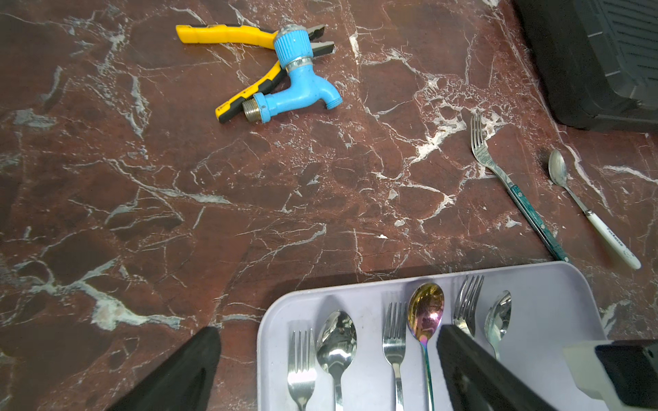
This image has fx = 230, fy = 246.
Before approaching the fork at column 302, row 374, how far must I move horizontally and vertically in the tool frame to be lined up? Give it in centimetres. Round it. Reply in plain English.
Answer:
Move 2cm to the left and 12cm down.
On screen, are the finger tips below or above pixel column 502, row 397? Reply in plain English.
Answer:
The finger tips appear above pixel column 502, row 397 in the photo.
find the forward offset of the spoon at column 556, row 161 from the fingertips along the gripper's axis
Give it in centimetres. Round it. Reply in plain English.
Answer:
Estimated 25cm.
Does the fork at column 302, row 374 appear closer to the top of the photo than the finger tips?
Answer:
No.
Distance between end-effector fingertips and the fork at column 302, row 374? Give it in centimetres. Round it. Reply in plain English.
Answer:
Distance is 14cm.
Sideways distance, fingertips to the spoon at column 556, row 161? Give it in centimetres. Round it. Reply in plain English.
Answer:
From here, 32cm to the right.
